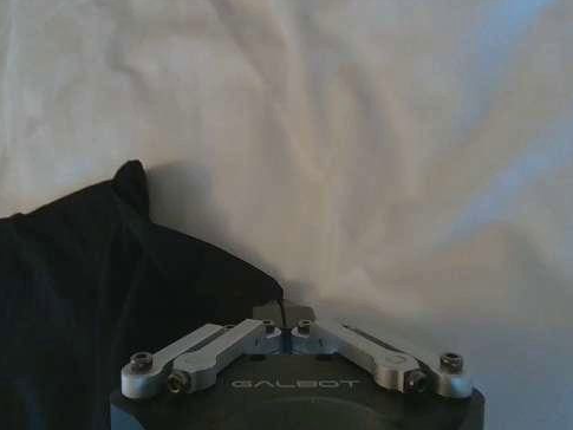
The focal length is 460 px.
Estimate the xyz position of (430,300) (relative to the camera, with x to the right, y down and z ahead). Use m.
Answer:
(0.058, 0.035, 0.192)

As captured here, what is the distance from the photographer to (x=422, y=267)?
0.200 meters

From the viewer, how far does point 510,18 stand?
8.76 inches

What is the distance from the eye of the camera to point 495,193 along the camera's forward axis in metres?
0.197

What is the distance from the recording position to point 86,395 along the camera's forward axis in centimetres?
26.0

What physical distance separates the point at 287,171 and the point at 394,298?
3.89 inches

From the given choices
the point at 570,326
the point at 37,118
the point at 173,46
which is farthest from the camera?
the point at 37,118

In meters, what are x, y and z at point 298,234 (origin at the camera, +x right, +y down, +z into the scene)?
(0.006, 0.010, 0.243)

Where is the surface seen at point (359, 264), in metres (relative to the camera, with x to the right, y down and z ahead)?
(0.033, 0.022, 0.215)

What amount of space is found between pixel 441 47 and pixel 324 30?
78mm

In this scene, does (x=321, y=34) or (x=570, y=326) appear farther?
(x=321, y=34)

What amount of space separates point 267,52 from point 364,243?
0.157 m

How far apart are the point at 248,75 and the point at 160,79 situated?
9.3 centimetres

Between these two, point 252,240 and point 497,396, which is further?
point 252,240

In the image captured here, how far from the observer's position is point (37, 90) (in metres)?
0.462

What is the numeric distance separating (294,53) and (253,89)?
0.035 m

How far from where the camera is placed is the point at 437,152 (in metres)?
0.217

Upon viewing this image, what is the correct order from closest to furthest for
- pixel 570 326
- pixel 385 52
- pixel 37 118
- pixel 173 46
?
pixel 570 326 → pixel 385 52 → pixel 173 46 → pixel 37 118

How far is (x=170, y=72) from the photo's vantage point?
0.357 m

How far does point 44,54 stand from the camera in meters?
0.484

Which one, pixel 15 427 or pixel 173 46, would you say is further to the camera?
pixel 173 46

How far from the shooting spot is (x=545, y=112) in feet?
0.653

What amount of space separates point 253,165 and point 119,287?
112 millimetres
